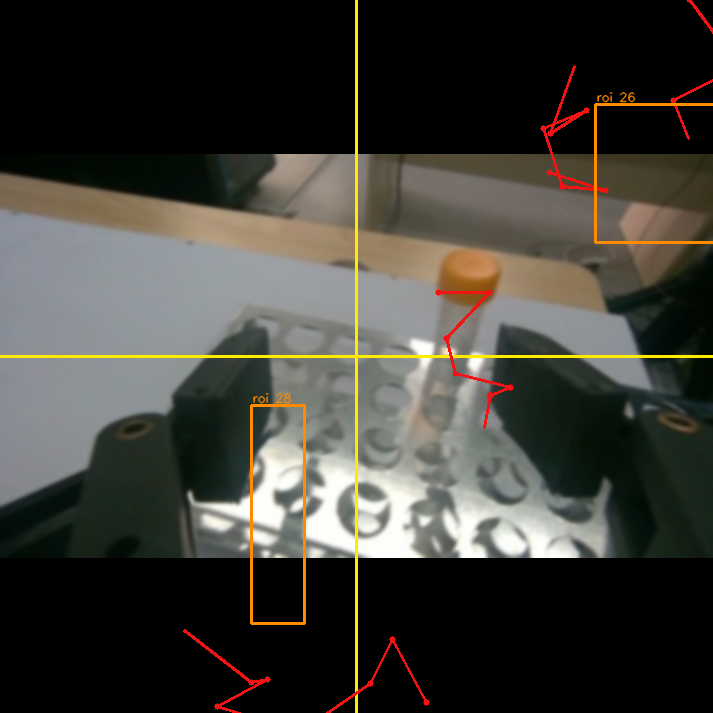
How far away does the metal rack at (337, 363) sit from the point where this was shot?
It's about 16.6 cm away.
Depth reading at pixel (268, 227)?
41.6 cm or so.
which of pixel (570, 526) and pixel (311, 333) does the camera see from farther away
Pixel (311, 333), it's more distant.
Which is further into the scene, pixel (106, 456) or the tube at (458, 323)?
The tube at (458, 323) is more distant.
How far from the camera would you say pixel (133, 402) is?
About 23.5 cm.
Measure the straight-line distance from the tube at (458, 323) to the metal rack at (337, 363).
I'd say 5.7 cm.
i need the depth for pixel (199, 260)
Close to 33.4 cm.
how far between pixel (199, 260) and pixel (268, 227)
My estimate is 11.0 cm.
